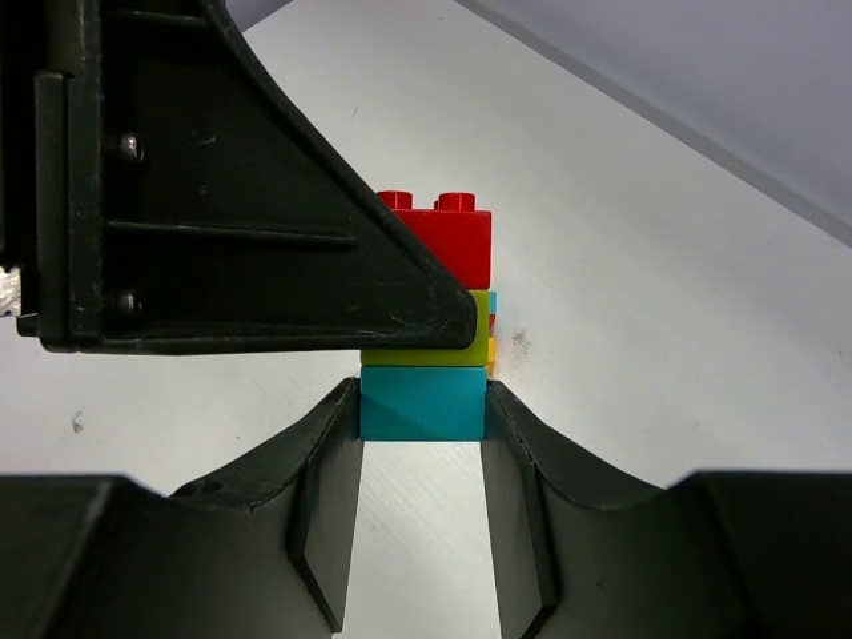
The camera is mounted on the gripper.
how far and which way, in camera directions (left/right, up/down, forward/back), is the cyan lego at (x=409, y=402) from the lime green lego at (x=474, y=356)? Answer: 16 mm left, then 11 mm down, then 0 mm back
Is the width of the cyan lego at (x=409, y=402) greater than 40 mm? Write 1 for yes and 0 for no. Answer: 0
